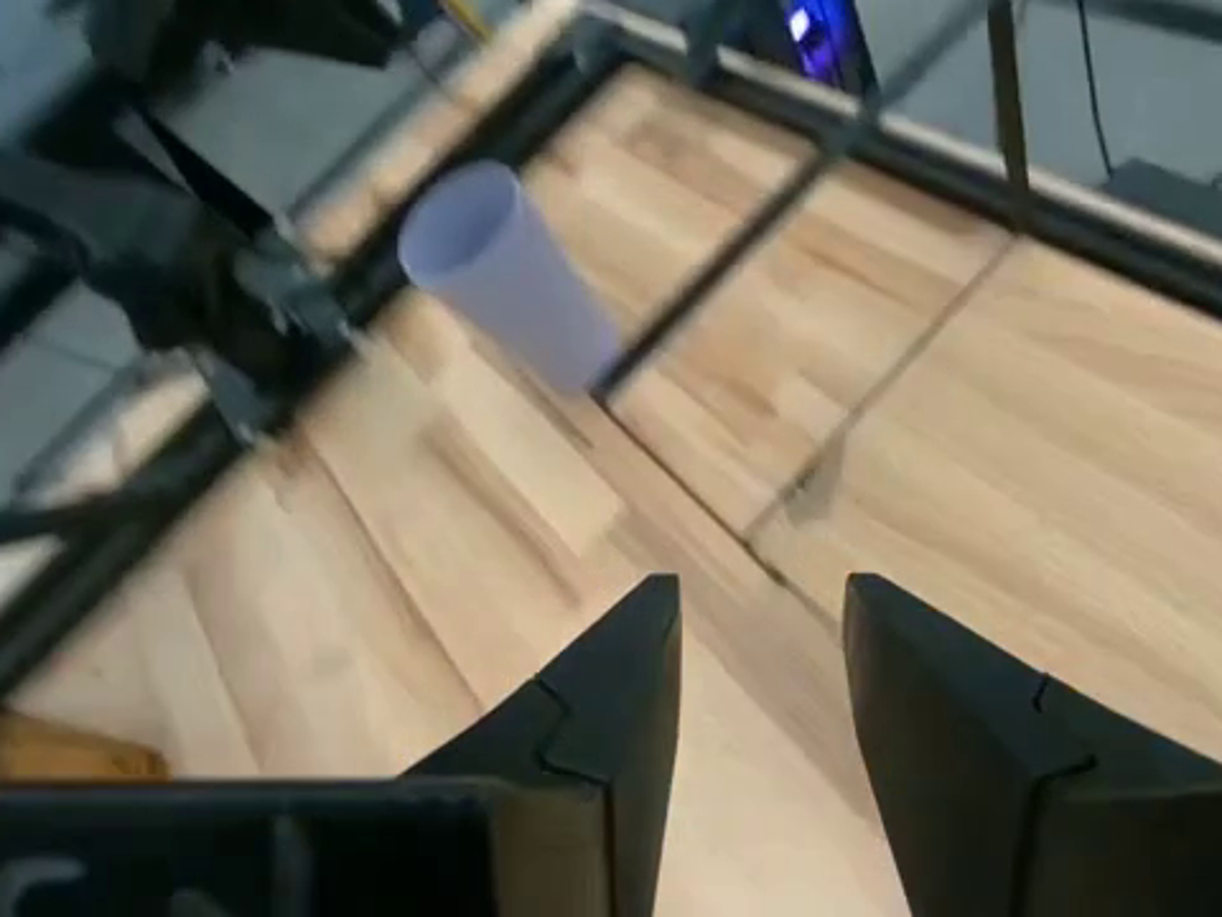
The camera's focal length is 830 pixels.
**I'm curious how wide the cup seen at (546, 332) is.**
2.5 inches

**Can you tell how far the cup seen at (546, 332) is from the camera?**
18.8 inches

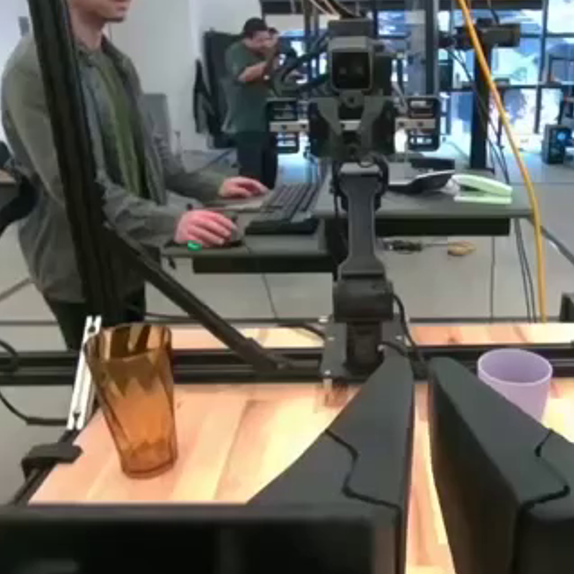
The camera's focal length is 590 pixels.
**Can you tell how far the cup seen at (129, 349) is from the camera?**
25.4 inches

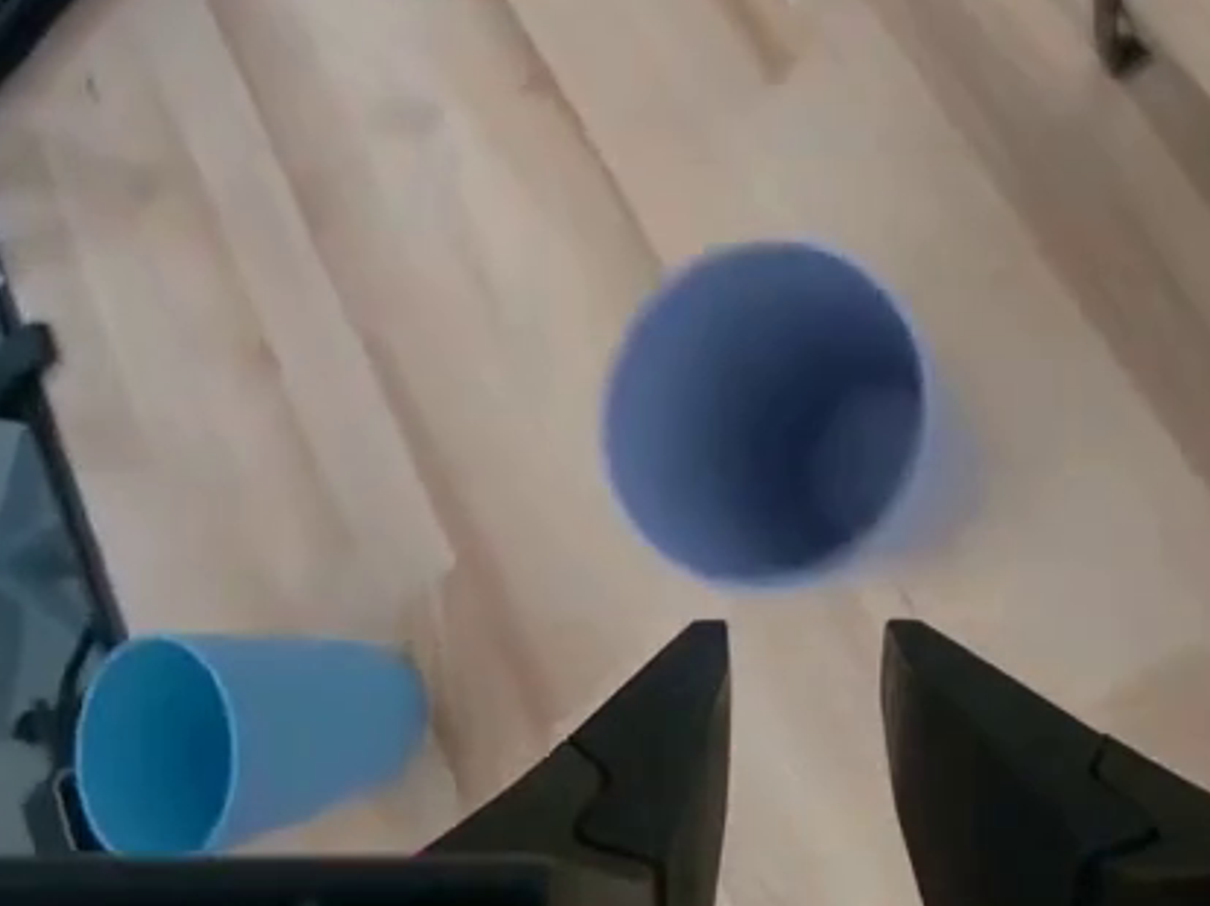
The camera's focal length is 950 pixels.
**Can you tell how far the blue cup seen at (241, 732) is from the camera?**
11.7 inches

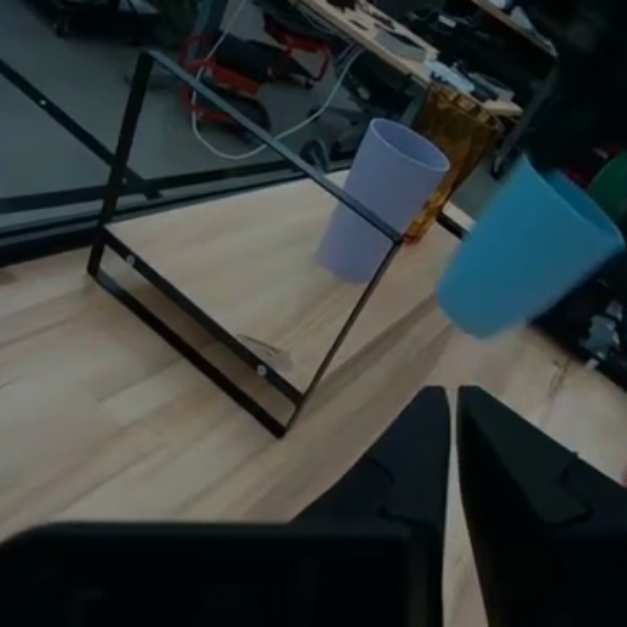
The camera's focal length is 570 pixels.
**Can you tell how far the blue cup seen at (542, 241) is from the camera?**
12.3 inches

